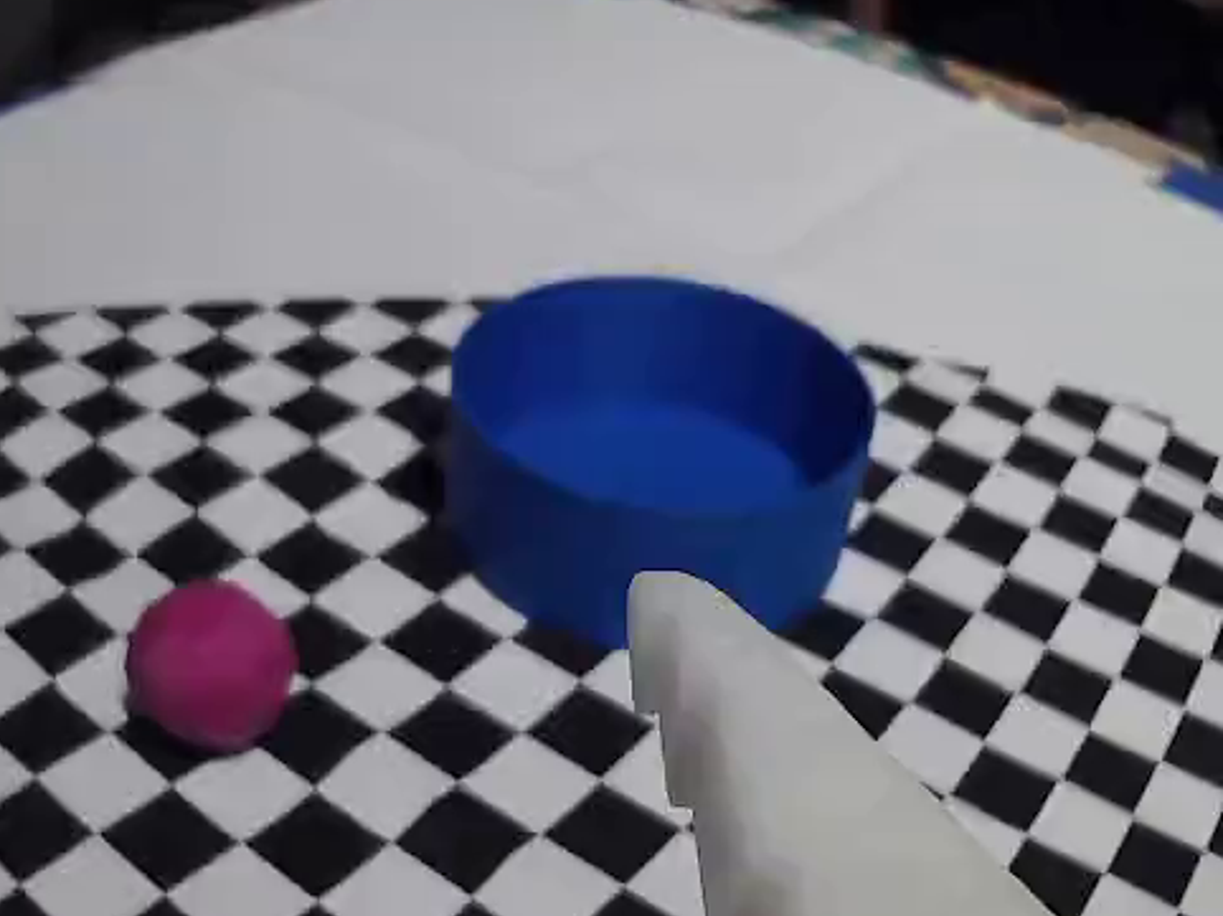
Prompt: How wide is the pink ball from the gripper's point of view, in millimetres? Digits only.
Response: 32

